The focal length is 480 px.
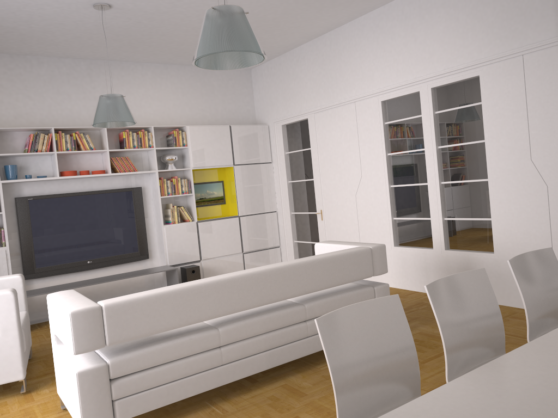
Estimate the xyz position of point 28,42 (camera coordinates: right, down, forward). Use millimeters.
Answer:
(-3085, -1933, 5952)

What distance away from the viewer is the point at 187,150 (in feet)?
24.2

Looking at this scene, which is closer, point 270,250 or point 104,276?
point 104,276

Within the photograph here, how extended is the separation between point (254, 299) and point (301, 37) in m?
4.55

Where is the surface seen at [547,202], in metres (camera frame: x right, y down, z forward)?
(2.50, 0.03, 4.49)

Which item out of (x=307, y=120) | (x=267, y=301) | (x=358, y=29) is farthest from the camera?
(x=307, y=120)

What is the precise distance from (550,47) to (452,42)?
1.06 metres

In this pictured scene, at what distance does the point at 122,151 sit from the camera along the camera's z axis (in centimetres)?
693

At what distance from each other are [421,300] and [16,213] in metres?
5.17

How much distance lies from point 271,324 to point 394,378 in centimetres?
162

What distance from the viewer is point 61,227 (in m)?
6.49

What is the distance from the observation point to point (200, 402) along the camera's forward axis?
337 centimetres

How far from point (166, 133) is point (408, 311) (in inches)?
176

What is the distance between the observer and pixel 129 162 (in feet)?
22.5

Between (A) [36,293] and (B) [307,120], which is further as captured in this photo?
(B) [307,120]

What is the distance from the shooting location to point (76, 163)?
6696mm

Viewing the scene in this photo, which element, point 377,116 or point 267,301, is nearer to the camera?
point 267,301

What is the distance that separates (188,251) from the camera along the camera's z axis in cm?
727

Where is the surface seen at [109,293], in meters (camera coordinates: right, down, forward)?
(-2.42, 1.35, 6.89)

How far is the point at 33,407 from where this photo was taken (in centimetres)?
356

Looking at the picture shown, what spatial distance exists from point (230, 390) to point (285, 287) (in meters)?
0.85

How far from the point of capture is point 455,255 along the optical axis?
5.37m

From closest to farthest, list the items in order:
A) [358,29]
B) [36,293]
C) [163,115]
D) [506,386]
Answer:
[506,386], [36,293], [358,29], [163,115]
